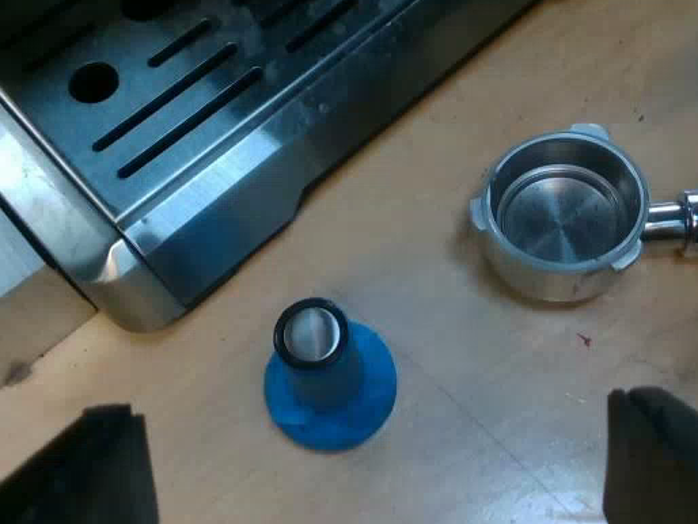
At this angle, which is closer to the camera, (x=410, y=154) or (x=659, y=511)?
(x=659, y=511)

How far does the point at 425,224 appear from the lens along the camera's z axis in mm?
346

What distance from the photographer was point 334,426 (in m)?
0.299

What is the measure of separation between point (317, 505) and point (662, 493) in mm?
220

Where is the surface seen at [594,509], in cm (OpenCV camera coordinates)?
(8.8, 9.0, 29.7)

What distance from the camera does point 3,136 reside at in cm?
31.2

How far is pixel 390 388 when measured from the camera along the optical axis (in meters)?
0.307

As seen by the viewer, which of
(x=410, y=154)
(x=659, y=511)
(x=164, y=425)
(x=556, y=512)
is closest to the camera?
(x=659, y=511)

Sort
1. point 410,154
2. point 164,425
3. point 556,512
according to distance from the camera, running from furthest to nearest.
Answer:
point 410,154 > point 164,425 > point 556,512

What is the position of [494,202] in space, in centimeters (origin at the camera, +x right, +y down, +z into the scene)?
(5.5, -2.2, 31.1)

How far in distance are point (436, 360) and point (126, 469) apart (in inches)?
8.83

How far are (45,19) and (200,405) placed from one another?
0.536 ft

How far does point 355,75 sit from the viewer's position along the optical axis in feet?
1.035

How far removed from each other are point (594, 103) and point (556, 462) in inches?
6.23

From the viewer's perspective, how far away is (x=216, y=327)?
0.335 metres

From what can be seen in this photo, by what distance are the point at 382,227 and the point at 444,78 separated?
7.9 centimetres

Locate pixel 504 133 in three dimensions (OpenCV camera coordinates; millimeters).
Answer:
(68, -56, 360)

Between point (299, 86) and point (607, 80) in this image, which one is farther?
point (607, 80)

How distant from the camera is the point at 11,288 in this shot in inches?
11.46

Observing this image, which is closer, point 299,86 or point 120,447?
point 120,447

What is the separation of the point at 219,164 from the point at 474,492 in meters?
0.152

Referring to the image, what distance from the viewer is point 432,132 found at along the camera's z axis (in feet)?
1.192

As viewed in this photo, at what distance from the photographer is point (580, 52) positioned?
0.374m
